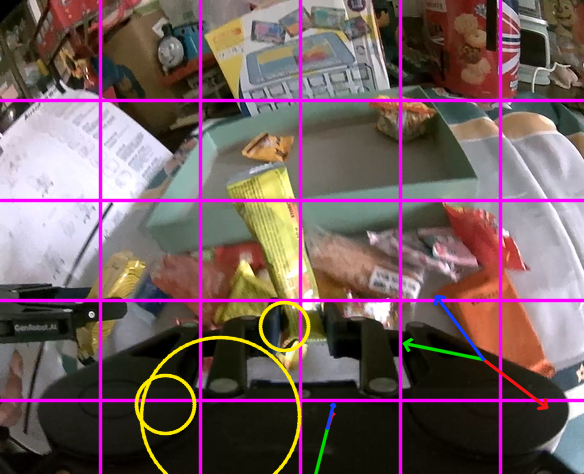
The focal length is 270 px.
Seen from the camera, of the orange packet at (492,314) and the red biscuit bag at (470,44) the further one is the red biscuit bag.
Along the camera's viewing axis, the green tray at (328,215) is 10.2 inches out.
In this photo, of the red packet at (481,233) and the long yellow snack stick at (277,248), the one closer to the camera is the long yellow snack stick.
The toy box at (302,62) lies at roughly 16.5 inches from the camera.
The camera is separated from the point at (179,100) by 28.2 inches.
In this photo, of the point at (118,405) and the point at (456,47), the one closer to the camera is the point at (118,405).
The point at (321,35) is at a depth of 14.5 inches.
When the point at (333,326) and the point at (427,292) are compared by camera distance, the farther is the point at (427,292).
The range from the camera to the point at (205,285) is 10.3 inches.
